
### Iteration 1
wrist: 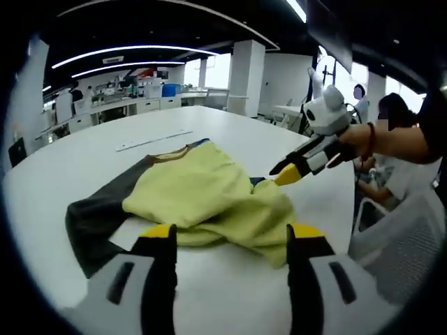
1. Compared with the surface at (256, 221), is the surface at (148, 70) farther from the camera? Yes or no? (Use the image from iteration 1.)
yes

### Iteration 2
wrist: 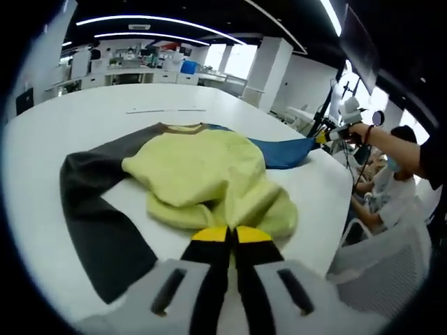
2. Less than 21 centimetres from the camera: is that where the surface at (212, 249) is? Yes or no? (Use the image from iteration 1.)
yes

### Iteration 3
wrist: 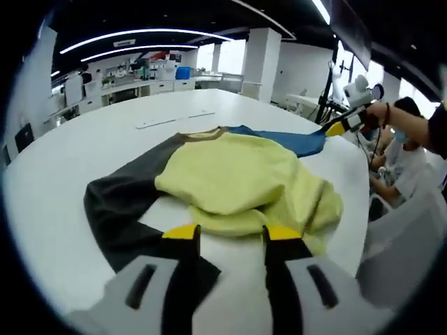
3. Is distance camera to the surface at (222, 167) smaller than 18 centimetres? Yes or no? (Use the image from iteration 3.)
no
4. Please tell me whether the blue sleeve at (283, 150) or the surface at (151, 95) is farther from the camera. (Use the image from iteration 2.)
the surface at (151, 95)
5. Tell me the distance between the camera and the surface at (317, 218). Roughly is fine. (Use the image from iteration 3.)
about 15 centimetres
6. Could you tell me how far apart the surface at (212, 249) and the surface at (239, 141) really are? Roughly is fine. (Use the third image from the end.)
about 39 centimetres
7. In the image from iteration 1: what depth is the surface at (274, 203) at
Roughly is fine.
about 15 centimetres
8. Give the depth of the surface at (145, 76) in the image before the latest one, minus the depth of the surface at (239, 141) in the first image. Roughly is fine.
157 centimetres
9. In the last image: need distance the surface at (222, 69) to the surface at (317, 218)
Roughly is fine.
about 664 centimetres
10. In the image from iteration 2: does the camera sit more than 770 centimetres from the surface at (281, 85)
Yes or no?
no
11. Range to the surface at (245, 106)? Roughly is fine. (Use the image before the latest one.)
about 82 centimetres
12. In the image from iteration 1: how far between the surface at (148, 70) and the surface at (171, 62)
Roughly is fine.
about 119 centimetres
